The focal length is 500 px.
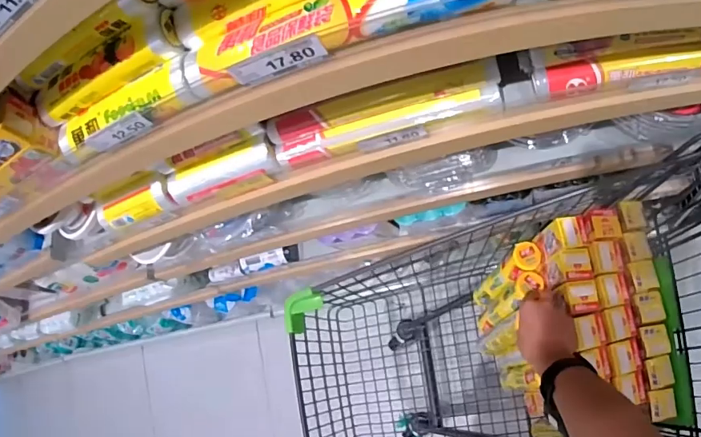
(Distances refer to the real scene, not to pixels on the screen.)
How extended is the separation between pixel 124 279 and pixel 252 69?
85.8 centimetres

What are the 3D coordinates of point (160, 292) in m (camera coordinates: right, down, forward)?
(-0.524, 0.184, 1.268)

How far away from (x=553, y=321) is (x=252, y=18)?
1.721ft

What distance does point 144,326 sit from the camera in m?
1.587

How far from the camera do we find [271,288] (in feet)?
4.639

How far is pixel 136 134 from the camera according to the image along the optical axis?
0.517m

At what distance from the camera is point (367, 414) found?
1.003 meters

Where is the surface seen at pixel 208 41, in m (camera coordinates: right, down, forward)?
(-0.146, -0.175, 0.457)

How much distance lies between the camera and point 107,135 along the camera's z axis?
511 millimetres

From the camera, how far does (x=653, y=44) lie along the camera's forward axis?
49.9 centimetres

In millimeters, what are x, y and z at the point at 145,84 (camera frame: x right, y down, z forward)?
(-219, -142, 478)

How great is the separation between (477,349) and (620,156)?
1.590 feet

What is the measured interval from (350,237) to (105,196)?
51.6 cm

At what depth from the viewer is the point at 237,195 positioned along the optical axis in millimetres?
743

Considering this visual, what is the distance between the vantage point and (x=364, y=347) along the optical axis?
1.039 m

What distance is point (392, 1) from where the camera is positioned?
388 mm
